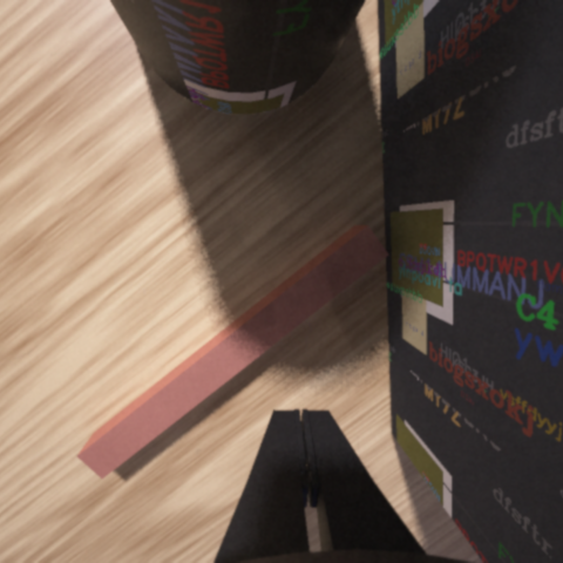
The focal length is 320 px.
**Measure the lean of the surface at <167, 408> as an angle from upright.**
90 deg

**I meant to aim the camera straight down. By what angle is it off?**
12 deg

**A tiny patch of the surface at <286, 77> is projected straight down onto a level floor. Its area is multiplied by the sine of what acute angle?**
0 deg

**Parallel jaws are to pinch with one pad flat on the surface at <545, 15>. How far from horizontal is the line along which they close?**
0 deg

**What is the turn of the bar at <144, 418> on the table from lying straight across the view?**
38 deg

